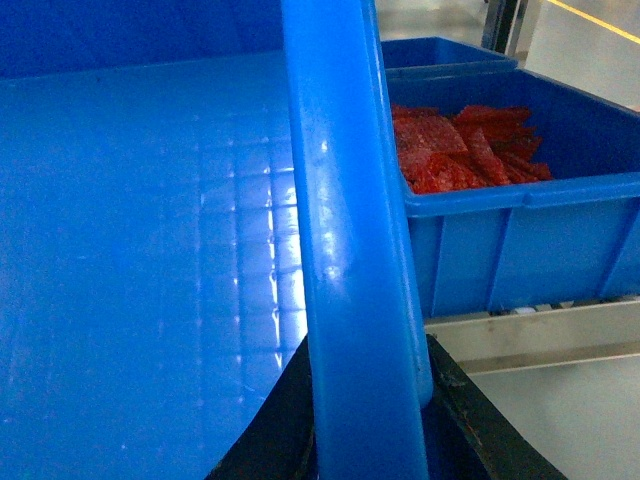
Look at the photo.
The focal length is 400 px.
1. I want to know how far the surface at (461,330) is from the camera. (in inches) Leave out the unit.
18.2
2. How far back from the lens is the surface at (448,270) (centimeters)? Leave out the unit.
43.7
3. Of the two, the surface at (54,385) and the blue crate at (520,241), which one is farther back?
blue crate at (520,241)
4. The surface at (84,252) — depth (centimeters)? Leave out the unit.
23.5
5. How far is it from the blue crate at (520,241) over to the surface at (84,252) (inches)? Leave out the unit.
15.3
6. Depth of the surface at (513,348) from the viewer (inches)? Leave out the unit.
19.4
